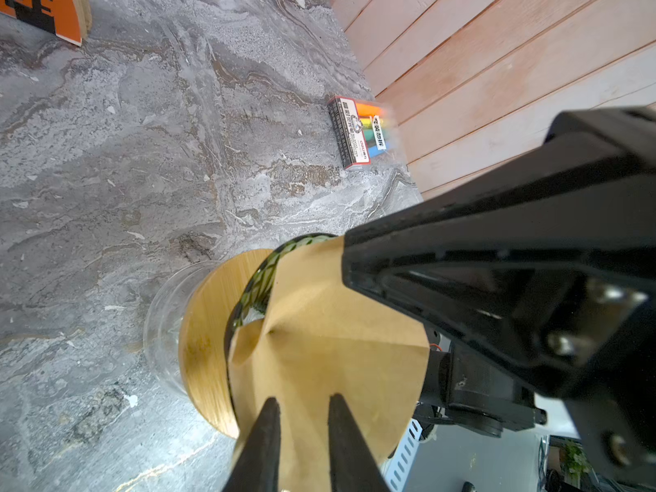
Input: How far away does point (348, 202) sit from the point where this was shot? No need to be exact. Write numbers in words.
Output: Thirty-nine centimetres
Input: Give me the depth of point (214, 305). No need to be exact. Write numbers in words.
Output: Fourteen centimetres
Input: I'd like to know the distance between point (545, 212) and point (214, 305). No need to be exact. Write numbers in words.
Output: Fourteen centimetres
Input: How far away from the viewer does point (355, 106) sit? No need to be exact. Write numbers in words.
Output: Forty-one centimetres
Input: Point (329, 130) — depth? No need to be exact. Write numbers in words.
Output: Thirty-nine centimetres
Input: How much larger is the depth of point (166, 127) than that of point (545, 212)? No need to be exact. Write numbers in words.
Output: Sixteen centimetres
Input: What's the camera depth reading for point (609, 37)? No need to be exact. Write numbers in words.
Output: Thirty-eight centimetres
